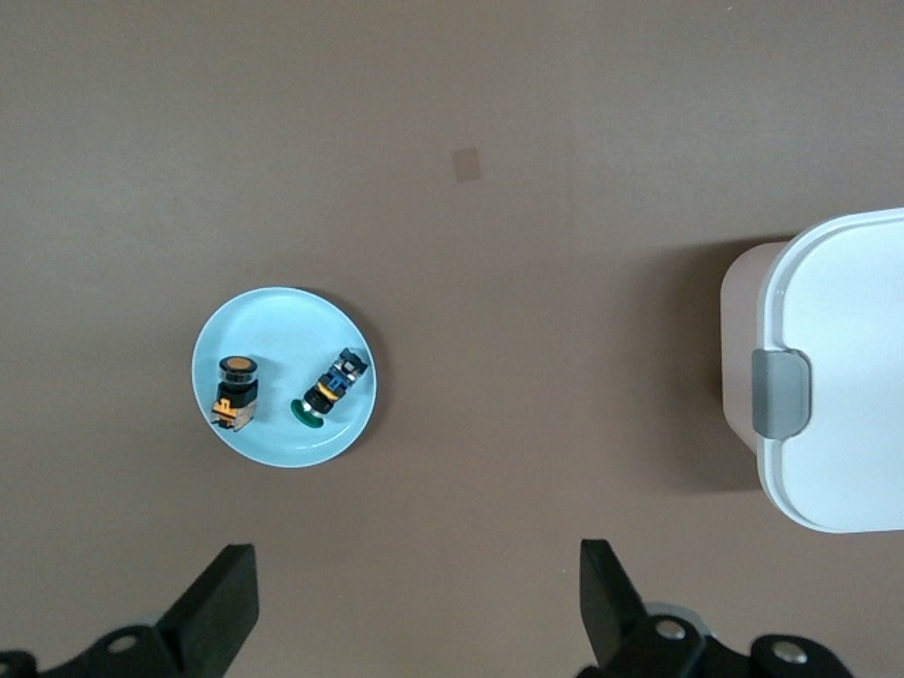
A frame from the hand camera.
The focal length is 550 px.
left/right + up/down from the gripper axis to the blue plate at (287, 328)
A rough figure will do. 16 cm left; 5 cm up.
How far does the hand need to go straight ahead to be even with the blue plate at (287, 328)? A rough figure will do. Approximately 39 cm.
